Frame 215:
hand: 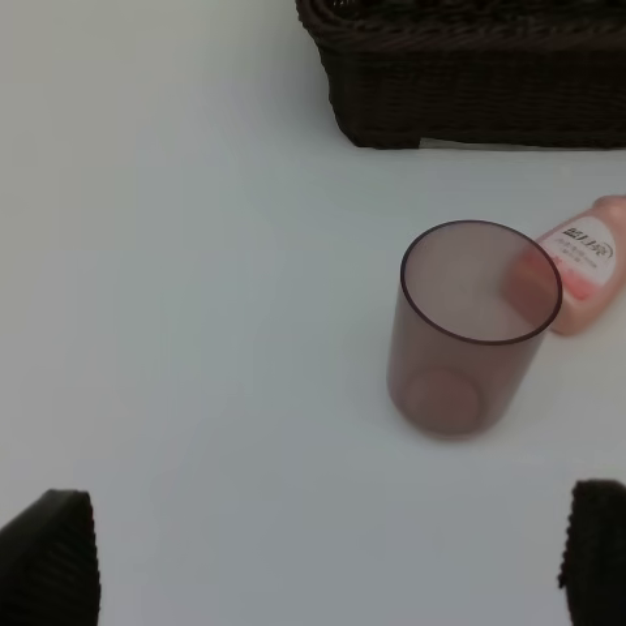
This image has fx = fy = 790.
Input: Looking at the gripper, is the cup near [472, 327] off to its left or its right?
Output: right
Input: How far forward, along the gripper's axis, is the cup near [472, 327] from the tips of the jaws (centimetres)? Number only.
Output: 24.9
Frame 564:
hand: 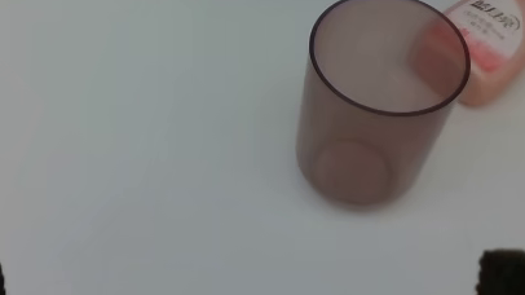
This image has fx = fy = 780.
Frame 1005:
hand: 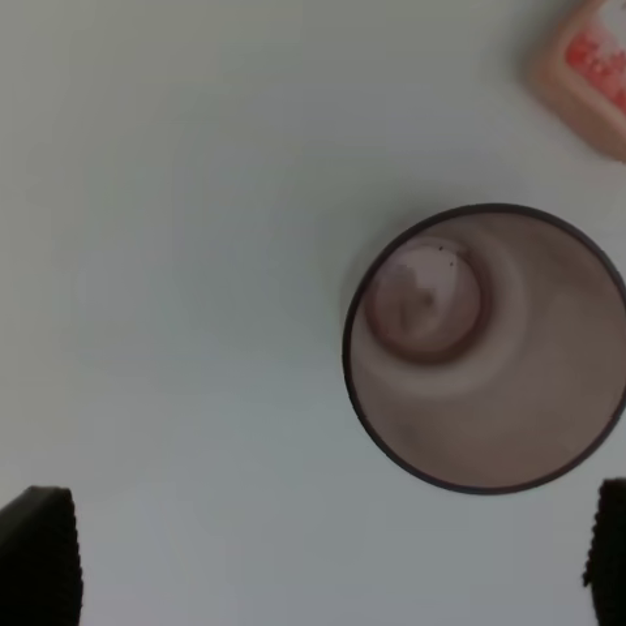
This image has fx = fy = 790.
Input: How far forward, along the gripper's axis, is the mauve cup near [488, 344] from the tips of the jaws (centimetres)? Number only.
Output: 14.9
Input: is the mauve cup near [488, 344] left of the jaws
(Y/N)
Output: N
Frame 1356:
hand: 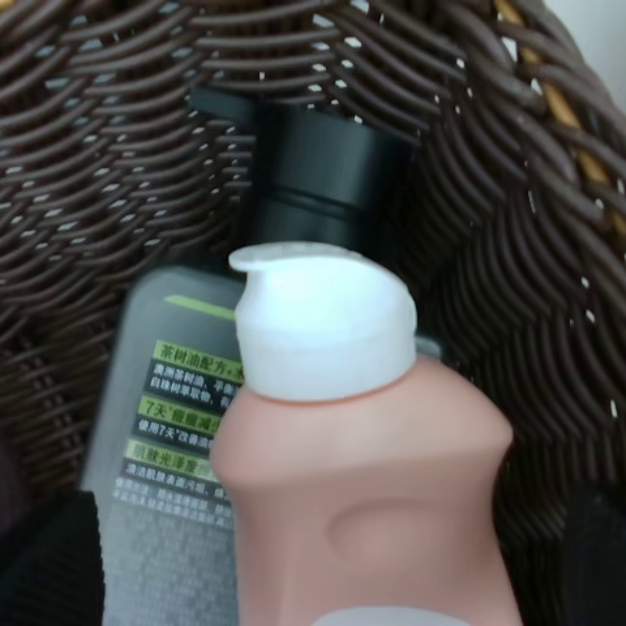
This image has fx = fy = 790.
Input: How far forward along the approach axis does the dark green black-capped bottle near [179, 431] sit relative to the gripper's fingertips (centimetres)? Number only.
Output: 1.9
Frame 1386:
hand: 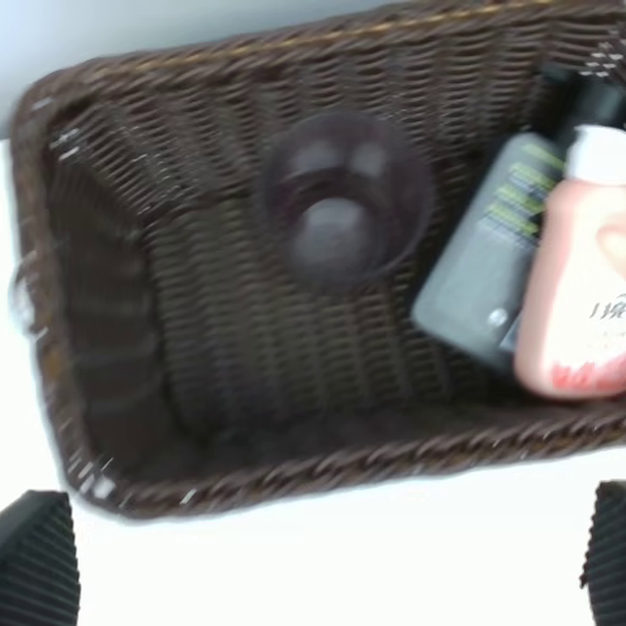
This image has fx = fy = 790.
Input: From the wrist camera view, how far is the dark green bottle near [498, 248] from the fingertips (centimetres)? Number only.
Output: 24.1
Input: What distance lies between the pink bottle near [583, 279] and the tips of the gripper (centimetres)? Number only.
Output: 22.7
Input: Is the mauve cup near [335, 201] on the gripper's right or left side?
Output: right
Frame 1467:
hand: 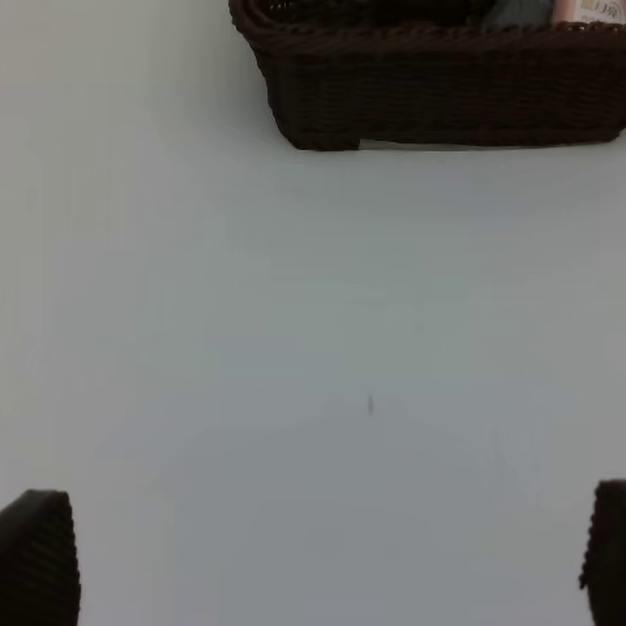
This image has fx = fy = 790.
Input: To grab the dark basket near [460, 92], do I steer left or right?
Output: right
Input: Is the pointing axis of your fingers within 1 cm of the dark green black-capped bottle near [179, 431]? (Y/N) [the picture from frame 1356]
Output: N
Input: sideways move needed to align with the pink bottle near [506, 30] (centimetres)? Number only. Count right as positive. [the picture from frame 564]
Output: +15.2
